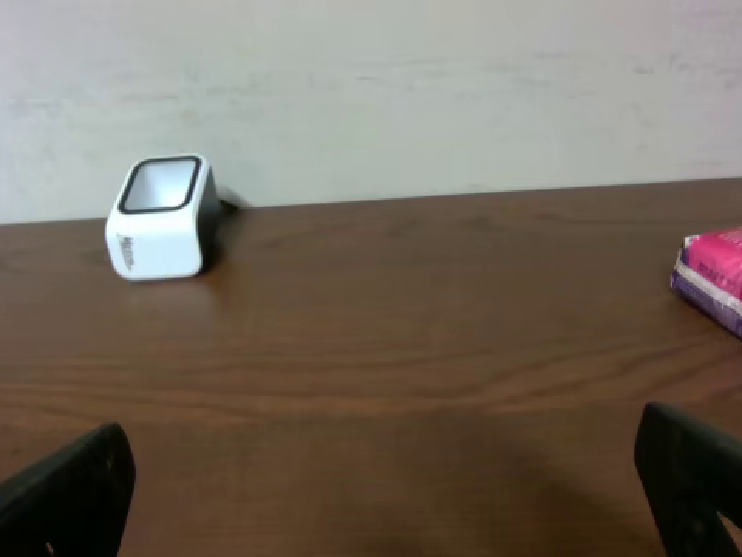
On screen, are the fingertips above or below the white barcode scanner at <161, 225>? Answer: below
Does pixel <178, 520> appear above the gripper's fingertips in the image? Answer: no
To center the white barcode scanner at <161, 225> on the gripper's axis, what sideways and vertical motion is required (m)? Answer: left: 0.195 m / down: 0.076 m
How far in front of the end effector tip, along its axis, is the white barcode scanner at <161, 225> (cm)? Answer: approximately 36.3 cm
